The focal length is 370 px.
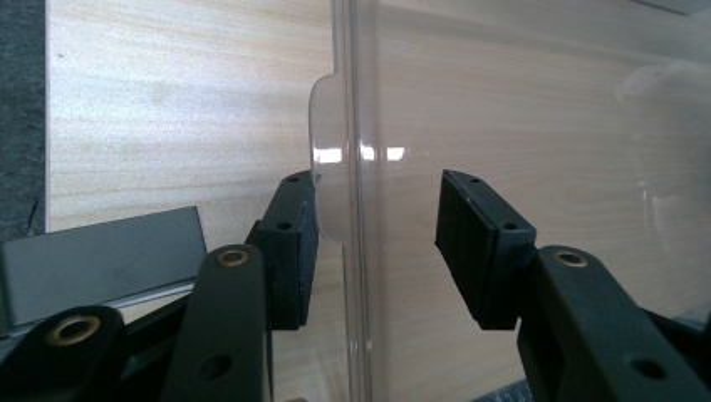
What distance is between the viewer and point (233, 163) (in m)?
0.118

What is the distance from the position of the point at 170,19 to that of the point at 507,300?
0.433 feet

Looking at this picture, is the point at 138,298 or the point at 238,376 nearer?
the point at 238,376

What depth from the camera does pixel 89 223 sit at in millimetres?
98

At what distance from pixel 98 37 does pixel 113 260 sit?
0.068m

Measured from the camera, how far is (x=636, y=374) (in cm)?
4.7

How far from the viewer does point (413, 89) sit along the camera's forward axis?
16.3cm

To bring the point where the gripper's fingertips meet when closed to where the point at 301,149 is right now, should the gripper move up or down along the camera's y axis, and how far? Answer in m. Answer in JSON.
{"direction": "up", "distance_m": 0.019}

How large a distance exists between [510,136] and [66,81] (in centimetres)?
18.6

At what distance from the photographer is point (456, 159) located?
0.170 meters

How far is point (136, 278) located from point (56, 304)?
1.8 cm

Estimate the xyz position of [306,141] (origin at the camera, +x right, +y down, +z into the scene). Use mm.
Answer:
(-17, -20, 124)

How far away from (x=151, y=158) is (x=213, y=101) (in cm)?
2.7

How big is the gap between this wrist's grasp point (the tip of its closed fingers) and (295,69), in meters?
0.065

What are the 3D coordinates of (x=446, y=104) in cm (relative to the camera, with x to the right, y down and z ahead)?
(4.3, -4.6, 17.2)

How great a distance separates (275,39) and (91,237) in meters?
0.090

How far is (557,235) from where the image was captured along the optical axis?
0.644 ft

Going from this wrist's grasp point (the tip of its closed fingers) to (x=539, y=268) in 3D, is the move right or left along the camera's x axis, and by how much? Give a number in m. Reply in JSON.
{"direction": "right", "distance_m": 0.026}

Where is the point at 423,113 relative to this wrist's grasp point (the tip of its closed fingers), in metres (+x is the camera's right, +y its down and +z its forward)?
(0.021, -0.042, 0.053)

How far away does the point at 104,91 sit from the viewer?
10.7 cm

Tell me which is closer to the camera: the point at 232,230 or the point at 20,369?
the point at 20,369

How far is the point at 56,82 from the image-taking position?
0.103m

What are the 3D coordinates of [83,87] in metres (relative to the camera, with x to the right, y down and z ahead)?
(-0.080, -0.033, 0.105)

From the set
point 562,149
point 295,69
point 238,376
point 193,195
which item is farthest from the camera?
point 562,149

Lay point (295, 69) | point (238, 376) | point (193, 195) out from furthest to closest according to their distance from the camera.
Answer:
1. point (295, 69)
2. point (193, 195)
3. point (238, 376)

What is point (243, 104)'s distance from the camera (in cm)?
12.5
